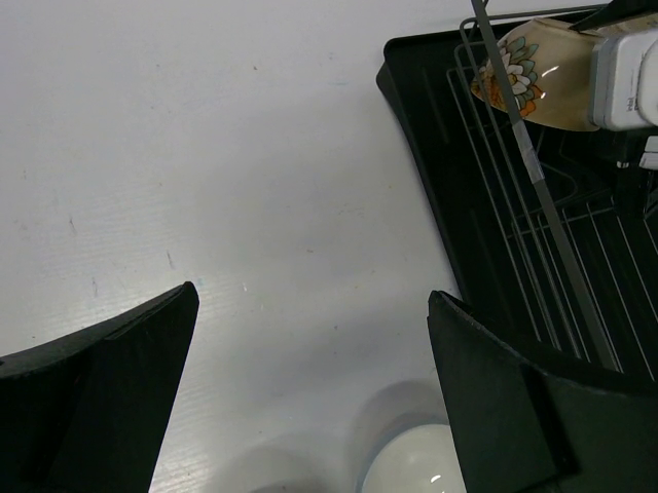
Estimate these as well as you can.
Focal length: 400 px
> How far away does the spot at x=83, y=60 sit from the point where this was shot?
37.1 centimeters
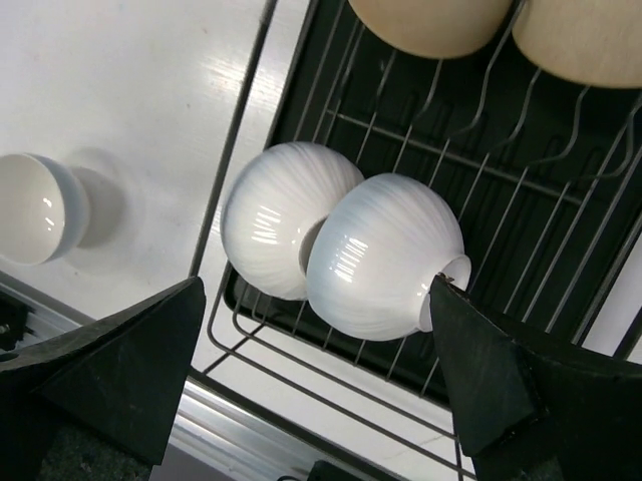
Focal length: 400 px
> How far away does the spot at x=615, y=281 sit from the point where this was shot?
29.9 centimeters
